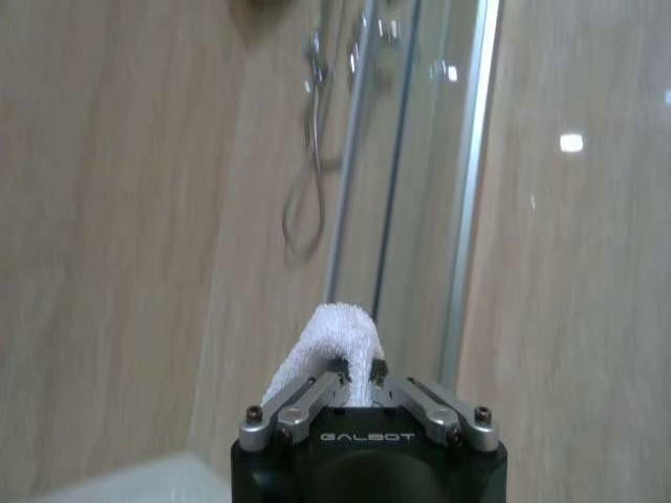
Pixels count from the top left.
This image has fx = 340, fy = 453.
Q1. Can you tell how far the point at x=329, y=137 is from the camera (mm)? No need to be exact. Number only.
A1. 1029

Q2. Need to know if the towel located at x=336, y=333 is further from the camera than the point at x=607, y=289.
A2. No.

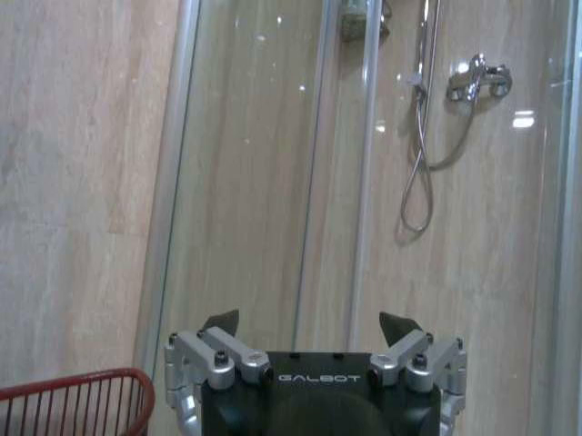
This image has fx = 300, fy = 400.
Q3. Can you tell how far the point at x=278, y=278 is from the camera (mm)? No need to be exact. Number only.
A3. 534

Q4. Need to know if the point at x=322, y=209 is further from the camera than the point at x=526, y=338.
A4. No.

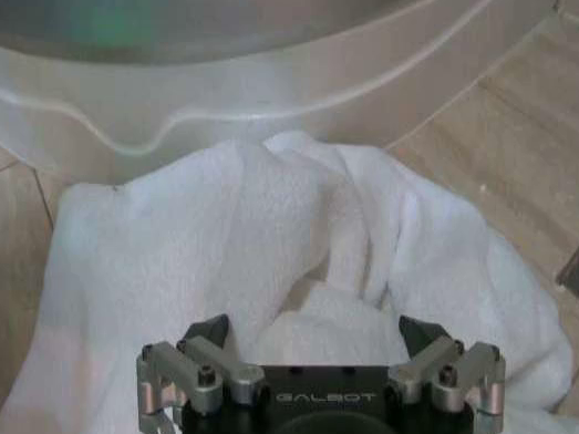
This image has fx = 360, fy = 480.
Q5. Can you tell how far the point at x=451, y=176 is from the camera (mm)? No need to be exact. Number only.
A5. 386

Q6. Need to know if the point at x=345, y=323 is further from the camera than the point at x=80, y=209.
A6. No.

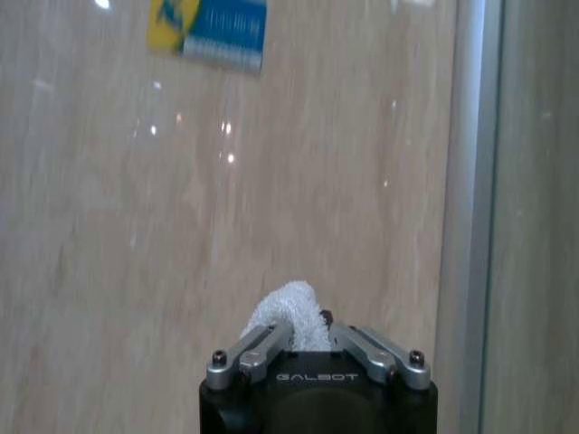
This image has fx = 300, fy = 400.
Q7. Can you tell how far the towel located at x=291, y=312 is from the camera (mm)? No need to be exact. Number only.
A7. 166

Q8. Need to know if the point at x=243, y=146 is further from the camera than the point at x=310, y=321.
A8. Yes.

